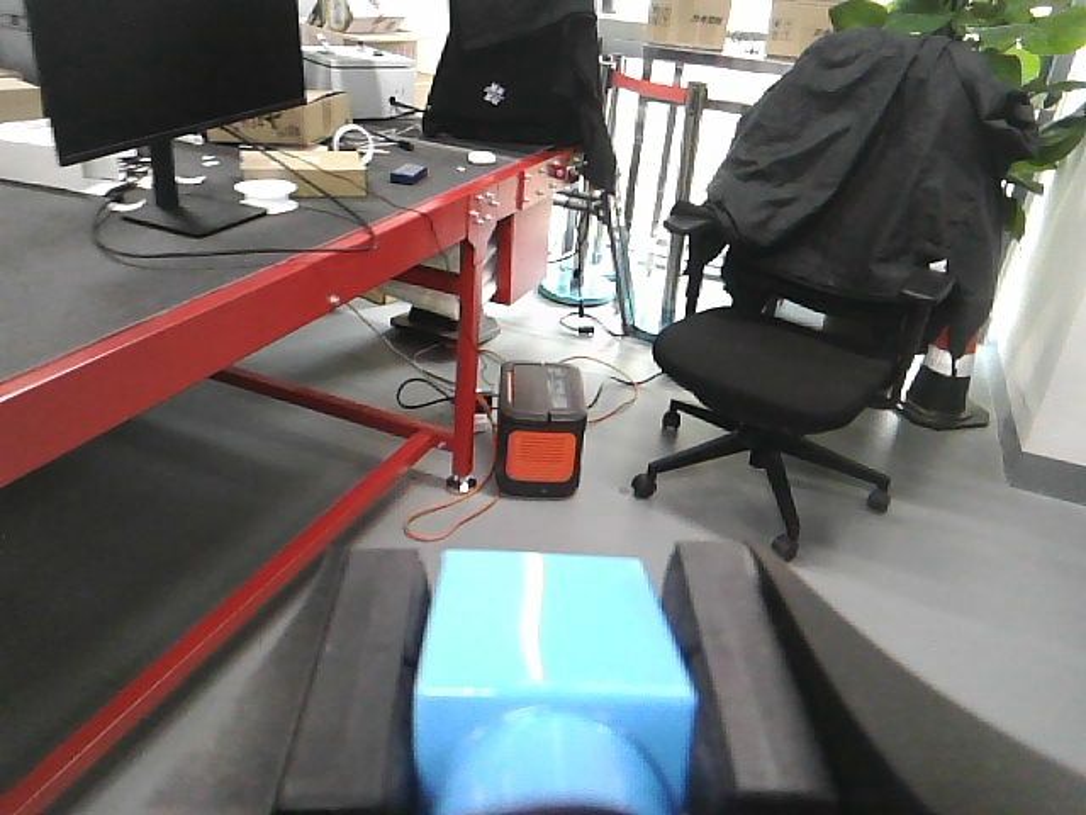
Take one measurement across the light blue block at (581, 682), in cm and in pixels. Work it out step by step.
Real size ≈ 2.7 cm
Edges: (416, 682), (689, 682)
Size in the image = 689 − 416 = 273 px
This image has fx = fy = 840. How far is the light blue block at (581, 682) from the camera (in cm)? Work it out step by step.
Depth = focal length × real size / size in the image = 840 × 2.7 / 273 = 8.3 cm
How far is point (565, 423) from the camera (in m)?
2.011
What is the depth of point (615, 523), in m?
2.032
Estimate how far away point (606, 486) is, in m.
2.173
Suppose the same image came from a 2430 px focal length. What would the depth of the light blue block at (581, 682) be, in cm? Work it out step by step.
Depth = focal length × real size / size in the image = 2430 × 2.7 / 273 = 24.0 cm
